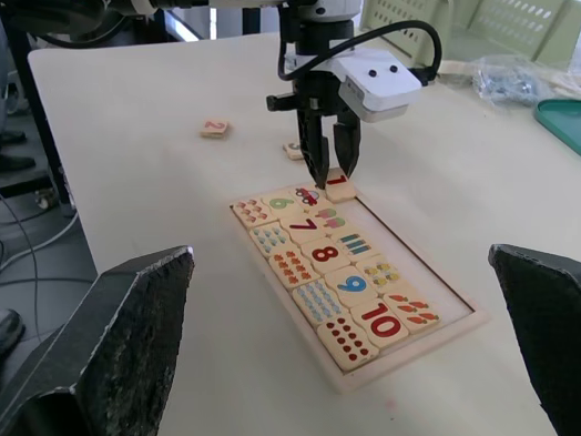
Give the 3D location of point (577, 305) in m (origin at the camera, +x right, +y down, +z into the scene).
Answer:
(0.047, 0.014, 0.069)

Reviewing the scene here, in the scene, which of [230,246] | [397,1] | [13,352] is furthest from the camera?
[13,352]

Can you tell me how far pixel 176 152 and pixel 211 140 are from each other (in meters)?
0.042

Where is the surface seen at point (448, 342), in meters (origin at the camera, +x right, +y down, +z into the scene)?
(0.105, 0.083, 0.283)

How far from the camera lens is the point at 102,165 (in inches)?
16.87

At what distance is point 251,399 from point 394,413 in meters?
0.083

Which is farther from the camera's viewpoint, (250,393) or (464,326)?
(464,326)

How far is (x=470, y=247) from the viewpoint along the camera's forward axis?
35.9 cm

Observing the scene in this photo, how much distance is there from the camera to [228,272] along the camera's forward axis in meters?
0.325

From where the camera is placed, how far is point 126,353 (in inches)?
2.61

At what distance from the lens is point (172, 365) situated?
3.43 inches

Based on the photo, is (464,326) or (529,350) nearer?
(529,350)

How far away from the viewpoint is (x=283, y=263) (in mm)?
329

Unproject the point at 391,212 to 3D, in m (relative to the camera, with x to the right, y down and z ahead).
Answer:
(0.092, -0.005, 0.391)

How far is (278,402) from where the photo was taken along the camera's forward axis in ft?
0.808

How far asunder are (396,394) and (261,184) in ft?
0.760

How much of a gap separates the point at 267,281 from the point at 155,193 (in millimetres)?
148

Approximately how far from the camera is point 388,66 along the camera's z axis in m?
0.313

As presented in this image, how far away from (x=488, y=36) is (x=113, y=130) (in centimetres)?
70.9

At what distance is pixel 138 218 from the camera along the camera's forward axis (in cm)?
36.9

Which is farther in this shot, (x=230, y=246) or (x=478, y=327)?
(x=230, y=246)

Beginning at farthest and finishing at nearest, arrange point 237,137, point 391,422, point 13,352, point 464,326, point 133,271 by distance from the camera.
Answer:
point 13,352, point 237,137, point 464,326, point 391,422, point 133,271

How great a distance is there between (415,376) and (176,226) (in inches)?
8.61
